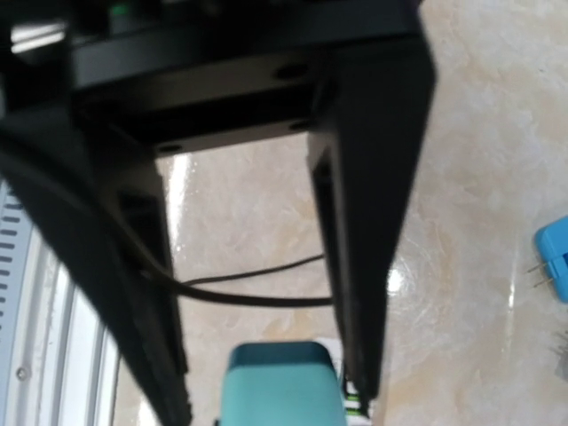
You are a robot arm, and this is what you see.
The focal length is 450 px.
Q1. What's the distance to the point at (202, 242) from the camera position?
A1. around 33.4 centimeters

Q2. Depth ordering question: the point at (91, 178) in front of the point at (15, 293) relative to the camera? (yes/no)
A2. yes

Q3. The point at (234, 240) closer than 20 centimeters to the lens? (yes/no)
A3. no

